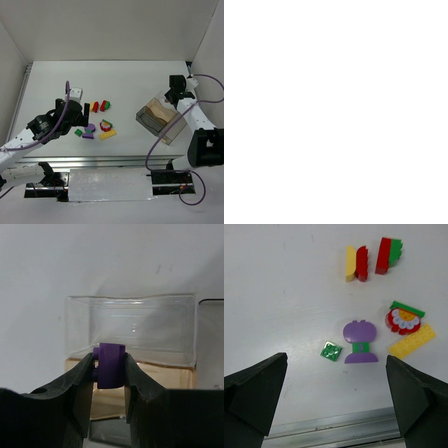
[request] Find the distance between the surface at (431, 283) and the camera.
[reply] About 0.37 m from the camera.
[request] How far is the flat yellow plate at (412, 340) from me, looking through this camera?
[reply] Roughly 0.36 m from the viewpoint.
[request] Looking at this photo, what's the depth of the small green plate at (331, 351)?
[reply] The depth is 0.36 m.
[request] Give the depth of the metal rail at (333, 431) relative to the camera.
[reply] About 0.37 m.
